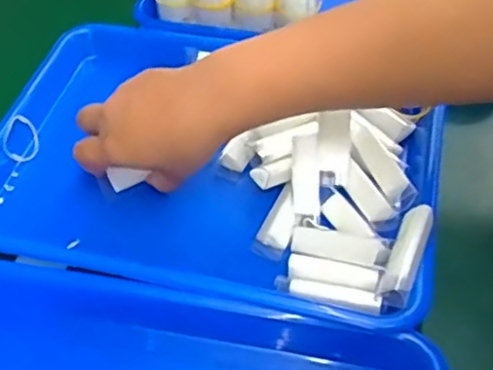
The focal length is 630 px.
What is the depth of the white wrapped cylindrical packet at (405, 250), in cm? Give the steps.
Edges: (423, 204), (388, 306)
Actual span ~ 6.5 cm
Span in pixels = sqrt((423 - 388)**2 + (306 - 204)**2) = 108 px
Distance from the camera = focal length * actual span / span in pixels = 630 * 6.5 / 108 = 37.9 cm
